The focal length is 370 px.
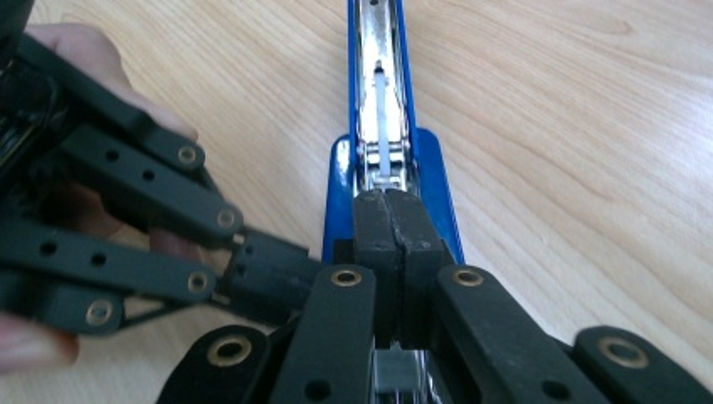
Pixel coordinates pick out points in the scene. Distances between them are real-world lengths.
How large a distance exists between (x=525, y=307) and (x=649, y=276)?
4.8 cm

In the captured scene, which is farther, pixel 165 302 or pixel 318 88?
pixel 318 88

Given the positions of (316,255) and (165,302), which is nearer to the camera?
(165,302)

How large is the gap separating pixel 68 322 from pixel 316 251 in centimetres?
8.8

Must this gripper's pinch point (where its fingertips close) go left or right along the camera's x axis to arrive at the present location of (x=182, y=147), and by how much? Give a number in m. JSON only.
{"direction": "left", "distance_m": 0.059}

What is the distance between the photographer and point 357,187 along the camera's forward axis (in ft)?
0.409

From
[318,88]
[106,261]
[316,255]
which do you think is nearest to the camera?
[106,261]

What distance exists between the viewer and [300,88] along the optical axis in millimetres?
197

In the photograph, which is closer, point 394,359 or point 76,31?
point 394,359

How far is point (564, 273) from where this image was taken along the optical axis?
0.458 ft

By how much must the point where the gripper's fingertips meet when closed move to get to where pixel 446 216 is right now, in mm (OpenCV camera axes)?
(26, -1, 28)

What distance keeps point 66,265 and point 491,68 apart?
7.60 inches

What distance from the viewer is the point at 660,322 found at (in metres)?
0.128

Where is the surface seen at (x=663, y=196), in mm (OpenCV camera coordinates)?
(127, -2, 149)

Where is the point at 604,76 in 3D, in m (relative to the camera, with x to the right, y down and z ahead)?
(0.123, -0.062, 0.180)

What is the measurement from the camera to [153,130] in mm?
103

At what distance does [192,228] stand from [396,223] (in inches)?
2.35

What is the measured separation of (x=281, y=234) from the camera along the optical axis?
160 millimetres

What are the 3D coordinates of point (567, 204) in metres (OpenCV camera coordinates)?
(0.088, 0.001, 0.152)

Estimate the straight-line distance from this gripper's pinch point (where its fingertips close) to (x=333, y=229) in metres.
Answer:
0.032

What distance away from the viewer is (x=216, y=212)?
105mm

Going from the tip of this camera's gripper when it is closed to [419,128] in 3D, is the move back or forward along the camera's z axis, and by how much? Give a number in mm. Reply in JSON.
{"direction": "forward", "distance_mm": 49}

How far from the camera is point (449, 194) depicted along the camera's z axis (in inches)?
5.89

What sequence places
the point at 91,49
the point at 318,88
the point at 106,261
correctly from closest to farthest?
the point at 106,261, the point at 91,49, the point at 318,88

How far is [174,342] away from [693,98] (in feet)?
0.829

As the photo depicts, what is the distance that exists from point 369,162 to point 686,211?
0.131 meters

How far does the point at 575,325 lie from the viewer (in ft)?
0.430
